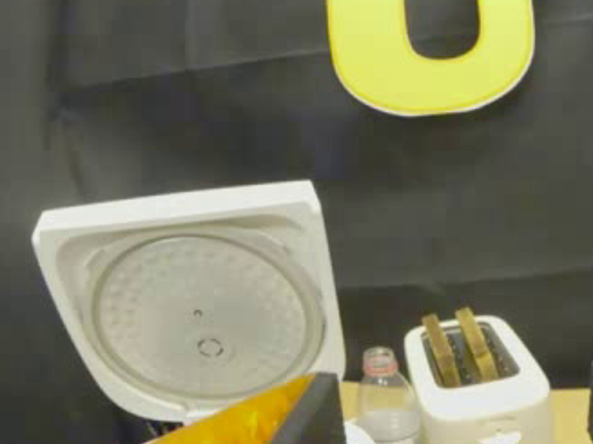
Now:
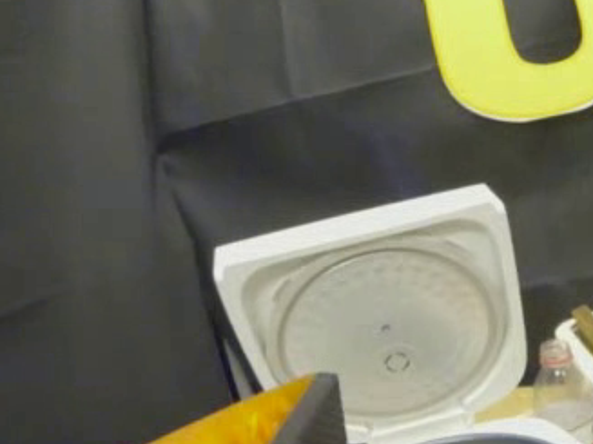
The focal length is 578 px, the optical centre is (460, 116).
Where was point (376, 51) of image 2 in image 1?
[273, 28]
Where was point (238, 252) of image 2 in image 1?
[61, 219]
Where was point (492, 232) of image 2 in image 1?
[308, 232]
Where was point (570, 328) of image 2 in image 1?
[418, 336]
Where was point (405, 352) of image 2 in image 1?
[218, 339]
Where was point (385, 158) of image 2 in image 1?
[271, 137]
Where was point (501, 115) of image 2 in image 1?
[386, 106]
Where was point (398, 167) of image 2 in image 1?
[288, 147]
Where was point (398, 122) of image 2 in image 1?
[283, 103]
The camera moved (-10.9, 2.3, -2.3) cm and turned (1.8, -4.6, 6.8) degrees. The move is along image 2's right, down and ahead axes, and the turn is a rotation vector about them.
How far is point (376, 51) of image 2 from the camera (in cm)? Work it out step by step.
Same point in image 1: (273, 28)
Lens distortion: too large to triangulate
Estimated depth ~ 95.5 cm
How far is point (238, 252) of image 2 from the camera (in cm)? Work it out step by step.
Same point in image 1: (61, 219)
Lens distortion: too large to triangulate
Estimated depth ~ 43.9 cm
